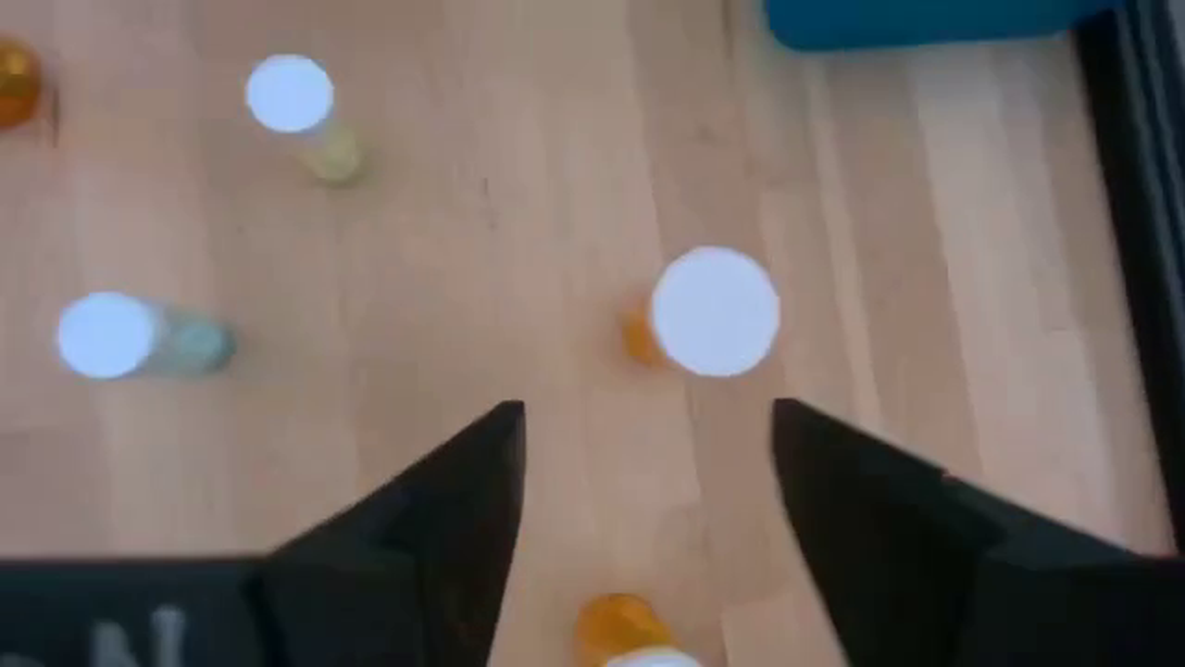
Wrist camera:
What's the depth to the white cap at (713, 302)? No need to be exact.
Roughly 0.20m
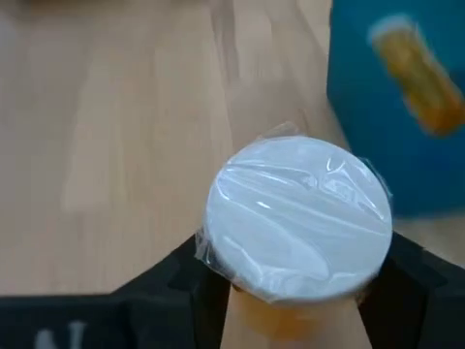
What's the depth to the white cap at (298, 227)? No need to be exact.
Roughly 0.07m
